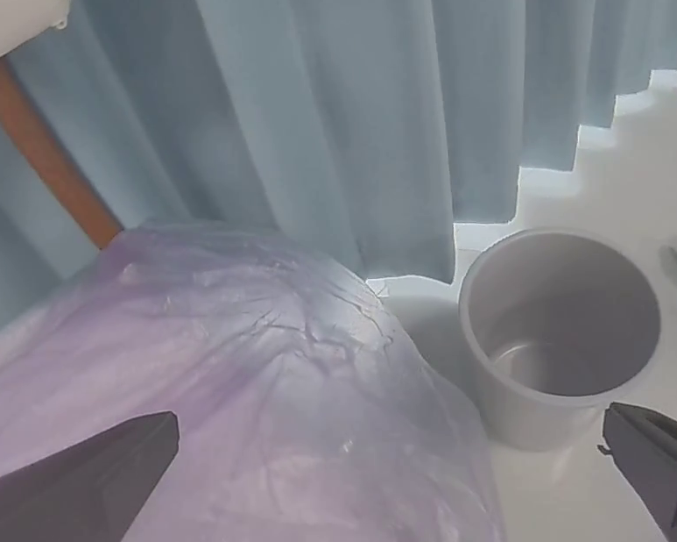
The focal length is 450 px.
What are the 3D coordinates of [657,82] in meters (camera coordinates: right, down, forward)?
(0.959, -0.539, 1.085)

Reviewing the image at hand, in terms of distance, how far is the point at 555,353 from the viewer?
0.60 m

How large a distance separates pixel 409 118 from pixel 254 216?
8.10 inches

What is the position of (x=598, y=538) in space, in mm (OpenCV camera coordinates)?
(319, 354, 492)

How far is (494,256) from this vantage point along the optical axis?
1.645 feet

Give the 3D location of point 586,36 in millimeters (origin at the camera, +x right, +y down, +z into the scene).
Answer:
(404, -373, 607)

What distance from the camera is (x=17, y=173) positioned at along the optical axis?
382 millimetres

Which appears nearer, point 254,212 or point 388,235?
point 254,212

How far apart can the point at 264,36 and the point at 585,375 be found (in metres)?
0.57

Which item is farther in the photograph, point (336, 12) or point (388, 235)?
point (388, 235)

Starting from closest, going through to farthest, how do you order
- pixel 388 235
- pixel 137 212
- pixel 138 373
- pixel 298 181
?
pixel 138 373 < pixel 137 212 < pixel 298 181 < pixel 388 235

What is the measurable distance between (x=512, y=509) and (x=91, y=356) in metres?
0.54

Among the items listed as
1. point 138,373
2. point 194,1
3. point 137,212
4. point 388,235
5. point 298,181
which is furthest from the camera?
point 388,235

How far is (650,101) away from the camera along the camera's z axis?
103.7 cm

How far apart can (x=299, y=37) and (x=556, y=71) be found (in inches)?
18.99

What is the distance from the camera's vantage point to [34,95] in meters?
0.28

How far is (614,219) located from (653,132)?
366mm

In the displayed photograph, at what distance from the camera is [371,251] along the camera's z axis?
677 mm

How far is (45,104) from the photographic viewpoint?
0.29 metres

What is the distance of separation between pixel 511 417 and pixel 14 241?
545mm

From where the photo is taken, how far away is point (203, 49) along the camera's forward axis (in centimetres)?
34.2

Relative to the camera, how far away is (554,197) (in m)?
0.90

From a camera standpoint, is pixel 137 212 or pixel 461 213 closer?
pixel 137 212
